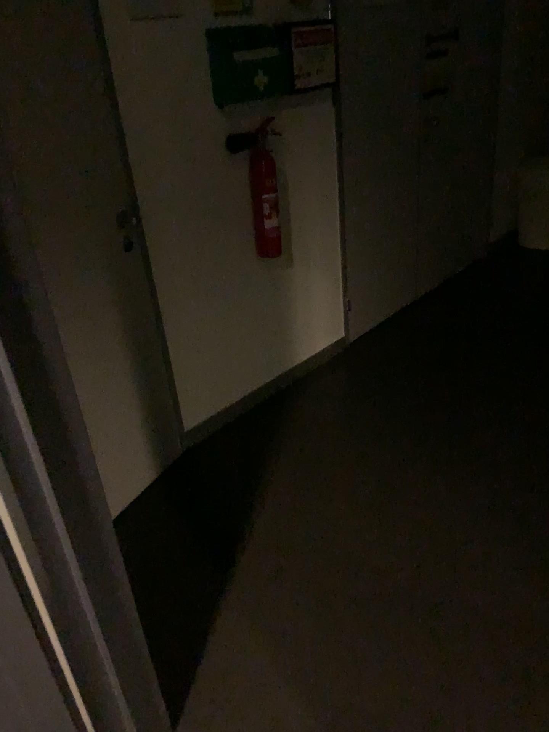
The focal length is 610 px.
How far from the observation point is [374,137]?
118 inches

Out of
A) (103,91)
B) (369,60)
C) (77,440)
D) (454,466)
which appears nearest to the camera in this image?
(77,440)

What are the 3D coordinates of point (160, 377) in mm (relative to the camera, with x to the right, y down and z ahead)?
(-436, 75, 2361)

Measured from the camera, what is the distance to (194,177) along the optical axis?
7.38ft

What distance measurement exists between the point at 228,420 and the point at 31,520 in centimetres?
171

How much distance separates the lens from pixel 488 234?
439 cm

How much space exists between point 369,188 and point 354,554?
1859 millimetres

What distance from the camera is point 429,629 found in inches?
67.2

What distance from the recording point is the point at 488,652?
1626 mm

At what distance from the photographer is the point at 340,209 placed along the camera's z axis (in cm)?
295

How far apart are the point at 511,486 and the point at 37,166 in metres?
1.87

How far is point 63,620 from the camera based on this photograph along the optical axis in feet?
3.77

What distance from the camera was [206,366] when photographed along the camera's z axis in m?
2.55

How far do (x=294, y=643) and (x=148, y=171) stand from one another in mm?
1560

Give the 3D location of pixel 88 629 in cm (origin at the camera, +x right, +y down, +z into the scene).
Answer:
(-35, 52, 116)

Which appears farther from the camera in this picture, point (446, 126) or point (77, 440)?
point (446, 126)

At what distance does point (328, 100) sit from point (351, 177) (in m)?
0.41

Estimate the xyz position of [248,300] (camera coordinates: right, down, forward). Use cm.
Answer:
(-11, -25, 265)

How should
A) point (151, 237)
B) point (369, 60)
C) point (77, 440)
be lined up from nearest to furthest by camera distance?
point (77, 440), point (151, 237), point (369, 60)

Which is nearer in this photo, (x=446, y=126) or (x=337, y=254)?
(x=337, y=254)

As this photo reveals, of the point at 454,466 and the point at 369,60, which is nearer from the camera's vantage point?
the point at 454,466

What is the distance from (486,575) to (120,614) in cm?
113

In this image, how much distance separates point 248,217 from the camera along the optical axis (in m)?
2.53
